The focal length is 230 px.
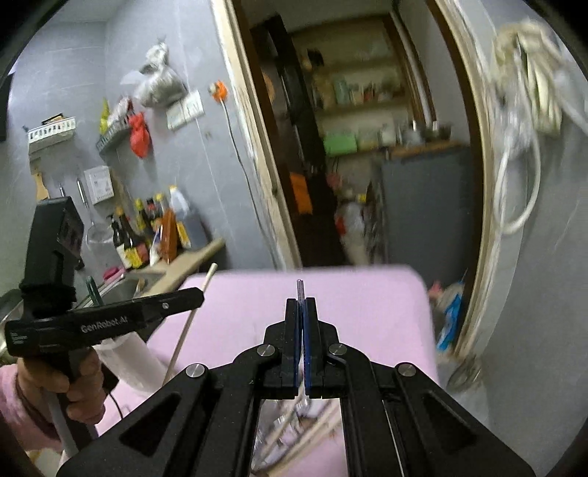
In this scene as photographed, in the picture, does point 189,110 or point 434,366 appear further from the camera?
point 189,110

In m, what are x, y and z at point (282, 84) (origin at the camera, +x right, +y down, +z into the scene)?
(-0.089, -1.088, 1.223)

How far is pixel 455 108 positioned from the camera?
0.794m

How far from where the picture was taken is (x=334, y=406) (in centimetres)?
20.2

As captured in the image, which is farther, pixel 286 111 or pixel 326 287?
pixel 286 111

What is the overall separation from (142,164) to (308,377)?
41.70 inches

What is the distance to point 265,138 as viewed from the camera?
64.4cm

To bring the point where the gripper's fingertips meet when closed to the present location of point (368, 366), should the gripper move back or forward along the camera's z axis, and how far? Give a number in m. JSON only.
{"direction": "back", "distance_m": 0.061}

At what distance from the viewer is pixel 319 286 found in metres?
0.399

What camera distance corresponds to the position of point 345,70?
141.9cm

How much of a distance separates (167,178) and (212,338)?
70.6 centimetres

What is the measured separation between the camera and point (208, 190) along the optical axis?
0.736 m

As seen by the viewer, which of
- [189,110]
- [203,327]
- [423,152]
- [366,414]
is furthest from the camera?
[423,152]

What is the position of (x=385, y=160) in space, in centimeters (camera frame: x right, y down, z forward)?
(38.8, -37.7, 87.4)

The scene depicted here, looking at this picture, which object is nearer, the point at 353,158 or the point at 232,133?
the point at 232,133

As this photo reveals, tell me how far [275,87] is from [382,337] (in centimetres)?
148.6

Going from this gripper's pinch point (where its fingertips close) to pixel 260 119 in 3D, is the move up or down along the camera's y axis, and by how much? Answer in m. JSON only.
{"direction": "up", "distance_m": 0.436}

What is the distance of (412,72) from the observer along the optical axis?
3.749 feet

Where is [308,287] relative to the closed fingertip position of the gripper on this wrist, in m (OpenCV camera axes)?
(0.022, 0.035, 0.276)

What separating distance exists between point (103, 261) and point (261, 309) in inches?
34.86

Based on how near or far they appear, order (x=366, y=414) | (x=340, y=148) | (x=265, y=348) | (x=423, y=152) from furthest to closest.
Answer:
(x=340, y=148) → (x=423, y=152) → (x=265, y=348) → (x=366, y=414)

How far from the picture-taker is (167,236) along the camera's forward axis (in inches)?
28.14

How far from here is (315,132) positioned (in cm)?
139.0

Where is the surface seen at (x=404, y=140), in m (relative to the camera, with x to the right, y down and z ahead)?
(0.604, -0.594, 1.050)

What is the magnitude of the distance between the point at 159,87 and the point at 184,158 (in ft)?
0.961

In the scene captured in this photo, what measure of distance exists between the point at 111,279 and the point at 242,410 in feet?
3.419

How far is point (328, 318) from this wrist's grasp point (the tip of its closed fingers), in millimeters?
222
